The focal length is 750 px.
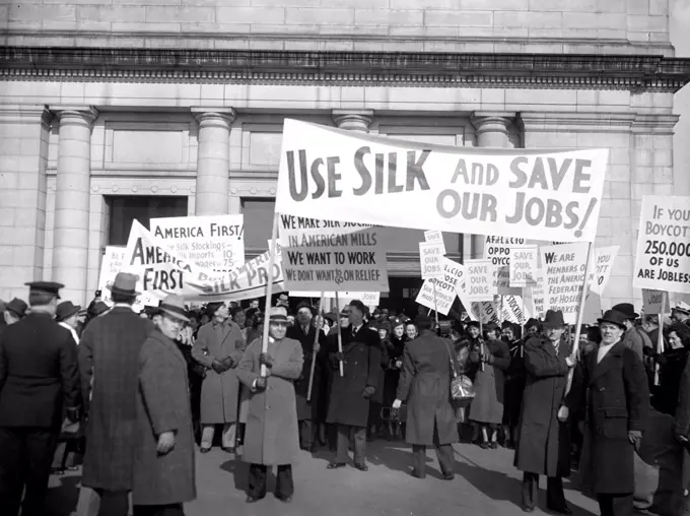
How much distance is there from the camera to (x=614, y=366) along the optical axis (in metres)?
7.29

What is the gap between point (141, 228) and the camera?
1184 cm

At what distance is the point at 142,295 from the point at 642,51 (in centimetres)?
1637

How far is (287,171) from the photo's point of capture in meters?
8.41

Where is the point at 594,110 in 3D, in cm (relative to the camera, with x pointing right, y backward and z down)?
(710, -2133, -421)

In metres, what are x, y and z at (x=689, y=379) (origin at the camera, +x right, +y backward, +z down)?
(3.41, -7.40, 1.20)

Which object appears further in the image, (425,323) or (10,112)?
(10,112)

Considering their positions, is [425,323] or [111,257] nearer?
[425,323]

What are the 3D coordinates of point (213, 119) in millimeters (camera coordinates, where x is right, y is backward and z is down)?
(-3749, -21359, -3951)

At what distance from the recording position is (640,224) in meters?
11.3

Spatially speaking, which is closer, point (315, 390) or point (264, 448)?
point (264, 448)

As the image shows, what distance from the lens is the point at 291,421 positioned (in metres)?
8.23

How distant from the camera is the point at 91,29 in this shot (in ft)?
70.9

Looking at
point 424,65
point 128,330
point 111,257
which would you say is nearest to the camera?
point 128,330

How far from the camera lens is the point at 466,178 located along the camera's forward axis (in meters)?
8.48

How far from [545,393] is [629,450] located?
1223 mm

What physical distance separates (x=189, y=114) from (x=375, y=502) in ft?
52.7

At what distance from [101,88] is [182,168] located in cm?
315

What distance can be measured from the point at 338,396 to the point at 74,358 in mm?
4237

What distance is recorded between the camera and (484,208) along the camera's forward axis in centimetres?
840

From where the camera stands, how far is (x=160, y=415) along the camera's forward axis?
18.4ft

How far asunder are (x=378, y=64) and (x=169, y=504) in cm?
1706

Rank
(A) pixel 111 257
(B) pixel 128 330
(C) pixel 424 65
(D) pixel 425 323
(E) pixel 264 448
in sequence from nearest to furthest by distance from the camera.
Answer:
(B) pixel 128 330 → (E) pixel 264 448 → (D) pixel 425 323 → (A) pixel 111 257 → (C) pixel 424 65
